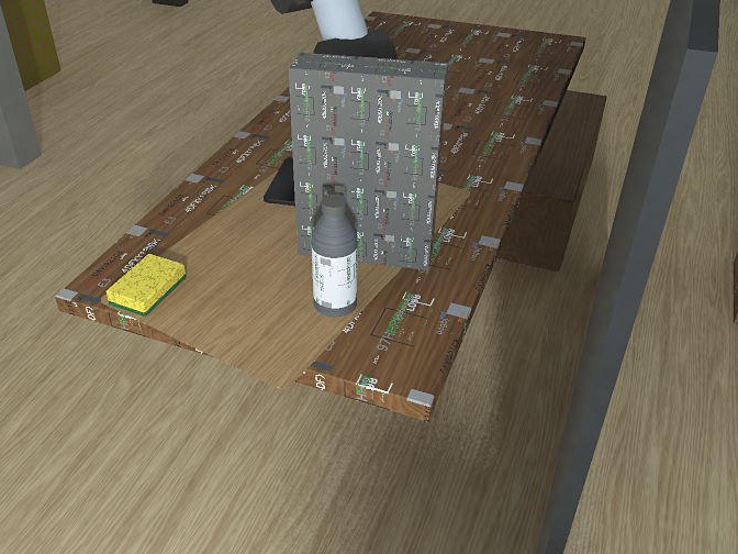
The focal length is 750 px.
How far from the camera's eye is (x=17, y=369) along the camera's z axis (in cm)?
179.0

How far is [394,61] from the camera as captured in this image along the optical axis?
37.05 inches

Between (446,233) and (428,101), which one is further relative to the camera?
(446,233)

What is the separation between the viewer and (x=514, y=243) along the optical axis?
2133 mm

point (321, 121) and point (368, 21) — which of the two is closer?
point (321, 121)

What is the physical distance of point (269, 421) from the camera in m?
1.681

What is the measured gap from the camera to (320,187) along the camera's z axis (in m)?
1.017

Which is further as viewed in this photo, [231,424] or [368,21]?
[368,21]

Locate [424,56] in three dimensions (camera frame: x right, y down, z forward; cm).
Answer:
(12.4, -49.5, 170.1)

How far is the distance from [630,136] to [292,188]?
1.937 metres

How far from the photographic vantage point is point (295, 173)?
1011 mm

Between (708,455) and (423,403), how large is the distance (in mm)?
1037

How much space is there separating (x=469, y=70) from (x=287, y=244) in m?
0.738

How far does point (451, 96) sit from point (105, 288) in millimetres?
830

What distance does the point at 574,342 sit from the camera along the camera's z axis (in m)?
1.911

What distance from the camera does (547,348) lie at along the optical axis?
6.201 feet

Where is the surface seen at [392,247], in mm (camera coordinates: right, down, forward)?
(33, -41, 1056)
